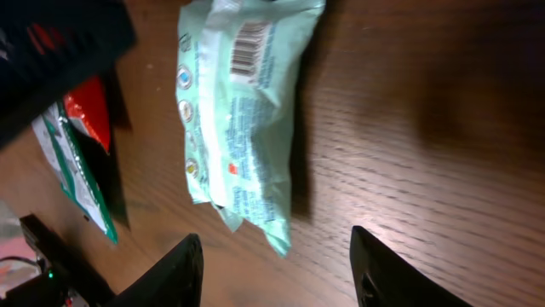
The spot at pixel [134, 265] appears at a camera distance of 12.8 inches.
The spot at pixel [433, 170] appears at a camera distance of 4.5 inches.
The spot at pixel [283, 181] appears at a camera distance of 5.4 inches.
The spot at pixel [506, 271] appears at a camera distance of 4.3 inches.
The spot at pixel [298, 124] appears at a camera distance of 5.7 inches.
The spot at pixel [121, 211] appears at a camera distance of 12.0 inches.
